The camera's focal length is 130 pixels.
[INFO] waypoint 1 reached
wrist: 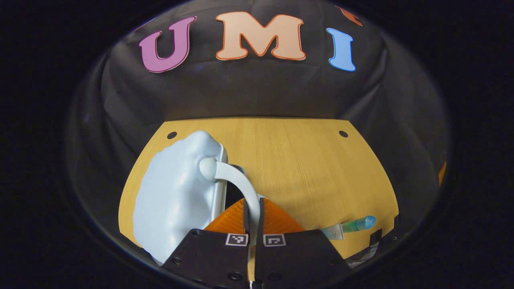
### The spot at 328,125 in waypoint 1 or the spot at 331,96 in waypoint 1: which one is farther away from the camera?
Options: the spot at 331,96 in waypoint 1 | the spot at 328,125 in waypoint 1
the spot at 328,125 in waypoint 1

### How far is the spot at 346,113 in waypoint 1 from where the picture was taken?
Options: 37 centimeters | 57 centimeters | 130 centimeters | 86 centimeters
57 centimeters

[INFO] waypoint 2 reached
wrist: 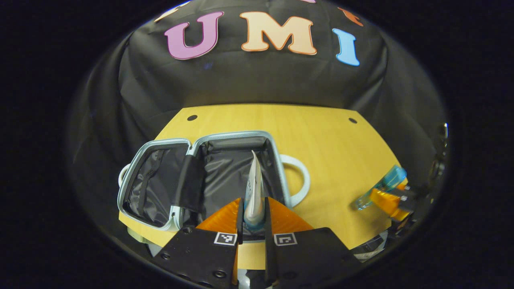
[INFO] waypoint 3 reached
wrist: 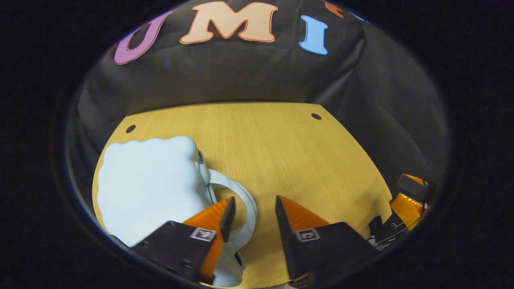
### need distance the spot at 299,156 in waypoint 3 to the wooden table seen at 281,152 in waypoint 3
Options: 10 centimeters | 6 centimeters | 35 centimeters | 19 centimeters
6 centimeters

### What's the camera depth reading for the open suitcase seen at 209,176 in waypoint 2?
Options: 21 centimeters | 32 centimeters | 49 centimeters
32 centimeters

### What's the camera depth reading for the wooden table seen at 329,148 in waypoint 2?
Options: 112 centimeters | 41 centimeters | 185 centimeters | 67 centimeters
41 centimeters

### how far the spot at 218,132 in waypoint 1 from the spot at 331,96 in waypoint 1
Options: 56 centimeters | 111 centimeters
56 centimeters

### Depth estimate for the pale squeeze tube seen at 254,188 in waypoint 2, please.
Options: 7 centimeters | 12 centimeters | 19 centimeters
12 centimeters

